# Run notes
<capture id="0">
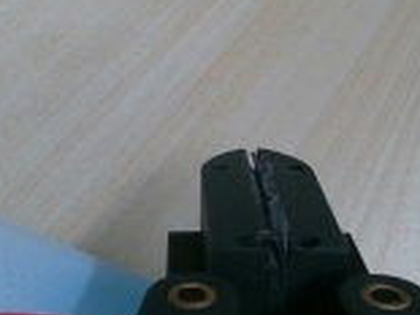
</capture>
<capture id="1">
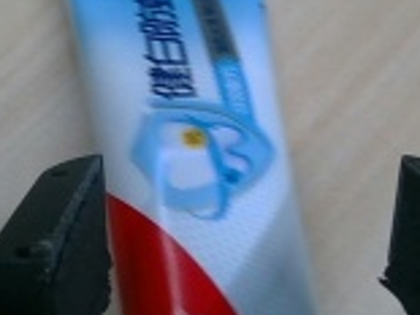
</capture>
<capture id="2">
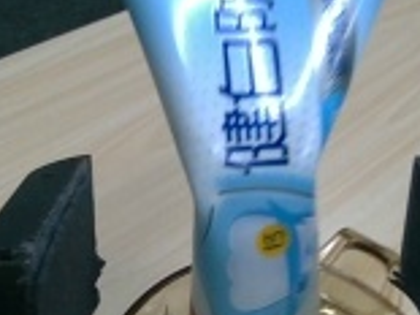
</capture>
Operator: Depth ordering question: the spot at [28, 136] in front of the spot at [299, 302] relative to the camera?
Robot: nope
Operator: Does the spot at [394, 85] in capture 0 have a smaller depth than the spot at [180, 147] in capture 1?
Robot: nope
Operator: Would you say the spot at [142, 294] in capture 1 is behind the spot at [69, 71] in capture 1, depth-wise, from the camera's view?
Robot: nope
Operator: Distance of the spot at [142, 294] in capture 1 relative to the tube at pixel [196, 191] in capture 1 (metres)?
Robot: about 0.024 metres
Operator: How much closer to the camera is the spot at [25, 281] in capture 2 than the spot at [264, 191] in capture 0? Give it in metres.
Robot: 0.027 metres
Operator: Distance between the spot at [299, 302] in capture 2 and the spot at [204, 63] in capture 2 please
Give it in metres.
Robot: about 0.036 metres
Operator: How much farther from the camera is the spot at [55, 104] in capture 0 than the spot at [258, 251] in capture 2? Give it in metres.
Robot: 0.056 metres
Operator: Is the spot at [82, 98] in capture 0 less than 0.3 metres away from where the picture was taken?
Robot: yep
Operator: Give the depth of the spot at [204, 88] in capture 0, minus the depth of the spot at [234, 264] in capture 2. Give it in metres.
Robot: 0.068 metres
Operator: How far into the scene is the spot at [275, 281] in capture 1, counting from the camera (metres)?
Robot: about 0.119 metres
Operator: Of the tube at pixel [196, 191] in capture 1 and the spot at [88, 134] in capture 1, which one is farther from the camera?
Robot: the spot at [88, 134] in capture 1
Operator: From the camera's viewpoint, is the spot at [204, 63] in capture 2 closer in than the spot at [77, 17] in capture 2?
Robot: yep
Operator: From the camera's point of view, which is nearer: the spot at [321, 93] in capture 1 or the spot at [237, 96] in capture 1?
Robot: the spot at [237, 96] in capture 1
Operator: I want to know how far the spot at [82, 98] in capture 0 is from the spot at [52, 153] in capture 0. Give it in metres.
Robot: about 0.016 metres
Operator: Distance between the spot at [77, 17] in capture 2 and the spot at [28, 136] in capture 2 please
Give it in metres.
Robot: about 1.333 metres
